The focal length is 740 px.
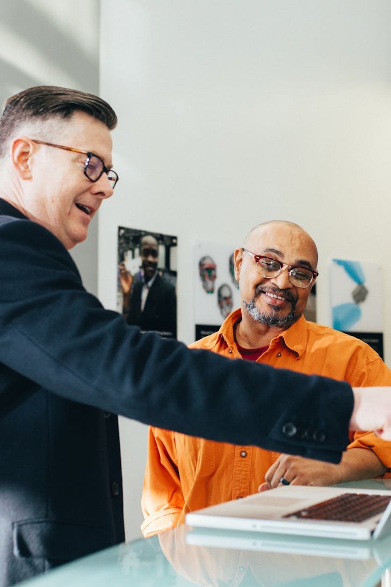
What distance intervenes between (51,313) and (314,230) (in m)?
4.70

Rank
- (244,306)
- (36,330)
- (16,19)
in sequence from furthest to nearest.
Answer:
(16,19), (244,306), (36,330)

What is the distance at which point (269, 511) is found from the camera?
4.59 ft

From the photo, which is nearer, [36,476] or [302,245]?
[36,476]

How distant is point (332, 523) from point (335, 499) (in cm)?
32

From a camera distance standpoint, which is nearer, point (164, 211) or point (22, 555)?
point (22, 555)

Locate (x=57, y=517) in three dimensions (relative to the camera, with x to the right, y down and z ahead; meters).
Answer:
(-0.25, 0.41, 1.35)

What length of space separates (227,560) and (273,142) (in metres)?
4.69

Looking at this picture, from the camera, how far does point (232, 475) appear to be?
8.19ft

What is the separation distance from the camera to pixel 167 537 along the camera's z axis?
1.34 metres

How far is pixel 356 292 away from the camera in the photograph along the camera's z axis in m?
6.06

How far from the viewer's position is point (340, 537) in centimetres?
125

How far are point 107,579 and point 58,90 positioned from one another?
3.44ft

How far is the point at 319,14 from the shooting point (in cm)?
605

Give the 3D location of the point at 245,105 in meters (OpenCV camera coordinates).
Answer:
(0.36, -1.36, 5.35)

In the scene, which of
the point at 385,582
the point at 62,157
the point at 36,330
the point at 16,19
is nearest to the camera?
the point at 36,330

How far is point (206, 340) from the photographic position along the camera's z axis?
295 cm

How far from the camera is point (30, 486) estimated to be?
4.40ft

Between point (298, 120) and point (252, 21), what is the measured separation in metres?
0.81

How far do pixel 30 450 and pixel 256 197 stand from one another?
4155 mm

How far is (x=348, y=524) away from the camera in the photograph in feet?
4.11

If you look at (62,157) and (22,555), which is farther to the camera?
(62,157)

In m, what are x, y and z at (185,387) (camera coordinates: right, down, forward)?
(-0.02, 0.16, 1.24)
